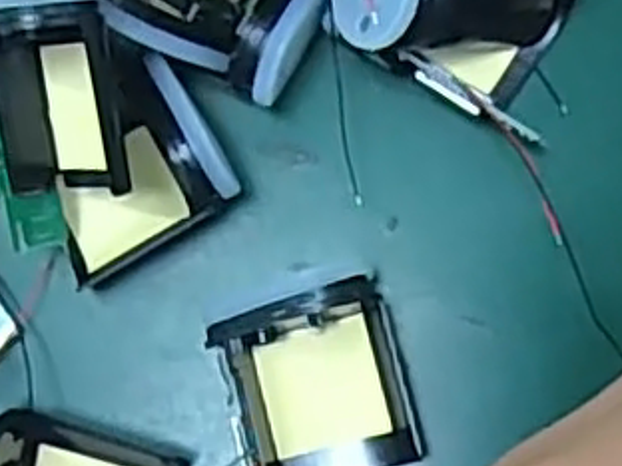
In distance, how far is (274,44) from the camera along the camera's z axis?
0.794ft

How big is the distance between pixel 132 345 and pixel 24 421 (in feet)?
0.094

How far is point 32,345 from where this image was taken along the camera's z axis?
25.6 cm

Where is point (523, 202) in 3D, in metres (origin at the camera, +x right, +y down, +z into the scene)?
(0.047, -0.007, 0.262)

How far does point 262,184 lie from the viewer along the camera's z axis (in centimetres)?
26.2

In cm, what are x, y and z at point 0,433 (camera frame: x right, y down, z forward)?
(-6.2, 4.0, 23.8)

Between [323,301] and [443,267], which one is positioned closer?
[323,301]

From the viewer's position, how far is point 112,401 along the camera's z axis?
25.4 cm

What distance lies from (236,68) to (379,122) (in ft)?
0.117

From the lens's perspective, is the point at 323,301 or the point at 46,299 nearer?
the point at 323,301

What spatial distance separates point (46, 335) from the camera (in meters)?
0.257

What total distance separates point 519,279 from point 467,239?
1.4 centimetres

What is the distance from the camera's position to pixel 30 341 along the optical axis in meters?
0.256

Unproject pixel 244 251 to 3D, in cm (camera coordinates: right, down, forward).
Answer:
(-1.5, 0.4, 26.1)

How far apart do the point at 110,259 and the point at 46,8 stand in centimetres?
6.0

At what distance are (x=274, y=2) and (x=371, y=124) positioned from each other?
0.036m

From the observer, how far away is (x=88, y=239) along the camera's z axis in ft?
0.841

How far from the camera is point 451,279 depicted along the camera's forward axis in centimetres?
26.0

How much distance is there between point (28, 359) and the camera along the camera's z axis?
255 mm
